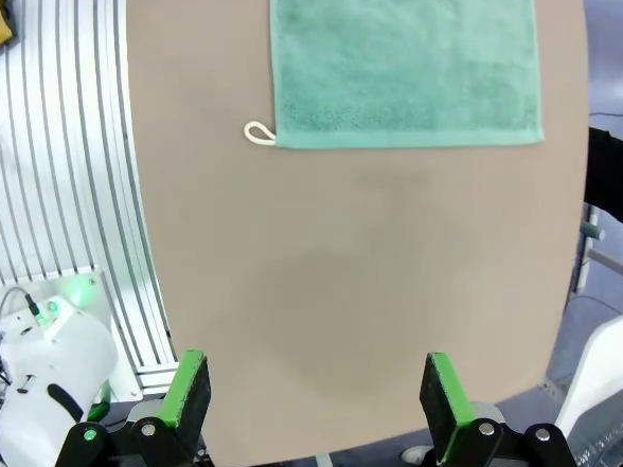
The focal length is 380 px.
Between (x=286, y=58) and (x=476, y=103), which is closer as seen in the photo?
(x=286, y=58)

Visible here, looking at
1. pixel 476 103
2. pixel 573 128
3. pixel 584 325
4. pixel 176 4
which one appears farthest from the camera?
pixel 584 325

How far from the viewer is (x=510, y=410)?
1969 mm

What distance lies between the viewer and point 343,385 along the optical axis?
0.48 metres

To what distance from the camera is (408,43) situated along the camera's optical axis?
1.202 feet

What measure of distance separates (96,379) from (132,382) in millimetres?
104

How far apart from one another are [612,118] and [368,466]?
2.32 meters

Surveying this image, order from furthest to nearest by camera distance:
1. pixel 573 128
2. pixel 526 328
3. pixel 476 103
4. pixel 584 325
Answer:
pixel 584 325, pixel 526 328, pixel 573 128, pixel 476 103

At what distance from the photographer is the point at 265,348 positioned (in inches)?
17.35

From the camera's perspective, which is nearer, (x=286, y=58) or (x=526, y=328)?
(x=286, y=58)

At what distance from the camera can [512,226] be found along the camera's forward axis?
0.46m

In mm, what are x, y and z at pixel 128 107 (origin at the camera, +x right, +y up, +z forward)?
(-243, 169, 453)

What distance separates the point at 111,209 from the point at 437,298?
45.6 cm

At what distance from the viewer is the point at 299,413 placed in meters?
0.48

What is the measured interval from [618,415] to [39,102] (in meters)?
1.32

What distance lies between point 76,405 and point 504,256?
0.59 metres

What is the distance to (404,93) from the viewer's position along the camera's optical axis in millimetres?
383

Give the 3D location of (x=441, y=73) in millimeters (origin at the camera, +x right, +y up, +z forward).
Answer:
(142, 178, 383)

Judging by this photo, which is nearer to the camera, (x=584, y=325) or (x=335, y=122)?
(x=335, y=122)

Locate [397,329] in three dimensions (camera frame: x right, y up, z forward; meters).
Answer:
(0.111, -0.123, 0.473)

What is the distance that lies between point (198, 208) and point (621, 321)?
0.85 metres

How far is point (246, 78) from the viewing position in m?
0.35

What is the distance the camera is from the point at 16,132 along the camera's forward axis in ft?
1.38
